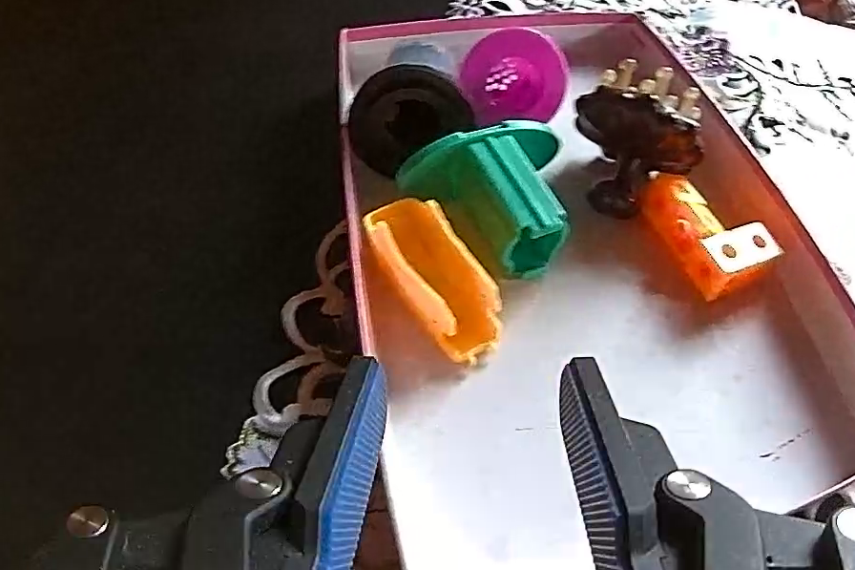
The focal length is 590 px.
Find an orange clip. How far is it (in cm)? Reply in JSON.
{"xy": [433, 281], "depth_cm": 21.8}
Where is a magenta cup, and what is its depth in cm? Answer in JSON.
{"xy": [514, 75], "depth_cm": 30.0}
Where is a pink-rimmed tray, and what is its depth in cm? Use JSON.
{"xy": [848, 320], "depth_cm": 20.4}
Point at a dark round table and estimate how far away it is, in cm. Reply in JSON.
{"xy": [56, 161], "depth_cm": 29.2}
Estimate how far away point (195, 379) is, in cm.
20.7
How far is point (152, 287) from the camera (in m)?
0.236
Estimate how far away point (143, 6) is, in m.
0.430
